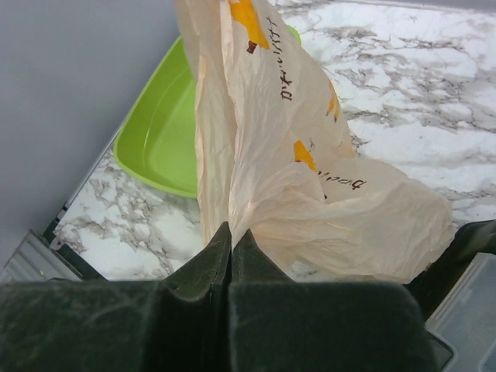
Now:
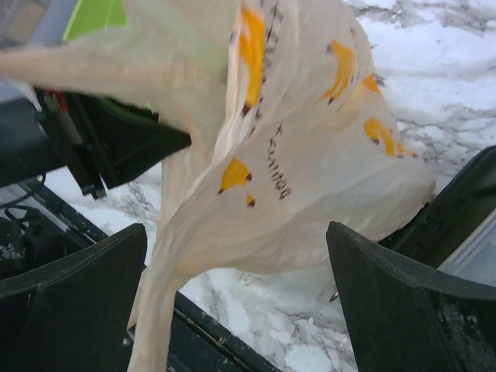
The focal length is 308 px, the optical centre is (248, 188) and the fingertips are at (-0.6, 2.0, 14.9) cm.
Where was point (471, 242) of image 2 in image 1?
[446, 302]
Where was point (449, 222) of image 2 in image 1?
[438, 287]
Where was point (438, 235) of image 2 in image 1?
[430, 298]
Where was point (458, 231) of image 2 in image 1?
[443, 294]
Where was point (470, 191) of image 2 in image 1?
[454, 261]
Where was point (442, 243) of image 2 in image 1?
[433, 306]
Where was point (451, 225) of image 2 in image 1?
[439, 290]
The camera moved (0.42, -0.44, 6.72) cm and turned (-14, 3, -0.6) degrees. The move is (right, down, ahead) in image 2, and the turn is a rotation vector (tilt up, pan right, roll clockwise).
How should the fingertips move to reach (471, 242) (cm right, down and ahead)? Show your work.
Match in image 1: (446, 302)
Lens distortion: small
Corrected for the turn = (446, 302) rotated by (14, -3, 0.6) degrees = (413, 222)
Parallax in x = 413 − 471 = -58 px
Pixels from centre = 413 − 248 = 165 px
Depth = (focal length × move right − pixels from centre × move ahead) ÷ parallax = (308 × 0.42 − 165 × 6.72) ÷ (-58) = (129.36 − 1108.8) ÷ (-58) = -979.44 ÷ (-58) = 16.9 cm
Right of the camera ≈ 12.4 cm
Down from the camera ≈ 3.0 cm
From the fingertips = (right, down, depth) − fingertips = (12.4, 3.0, 16.9) − (-0.6, 2.0, 14.9) = (13.0, 1.0, 2.0) cm
Is that point where the fingertips would close? no
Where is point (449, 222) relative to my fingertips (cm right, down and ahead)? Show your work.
Match in image 1: (438, 287)
Lens distortion: small
Corrected for the turn = (438, 287) rotated by (14, -3, 0.6) degrees = (408, 209)
Parallax in x = 408 − 449 = -41 px
Pixels from centre = 408 − 248 = 160 px
Depth = (focal length × move right − pixels from centre × move ahead) ÷ parallax = (308 × 0.42 − 160 × 6.72) ÷ (-41) = (129.36 − 1075.2) ÷ (-41) = -945.84 ÷ (-41) = 23.1 cm
Right of the camera ≈ 15.2 cm
Down from the camera ≈ 2.5 cm
From the fingertips = (right, down, depth) − fingertips = (15.2, 2.5, 23.1) − (-0.6, 2.0, 14.9) = (15.8, 0.5, 8.2) cm
Is that point where the fingertips would close? no
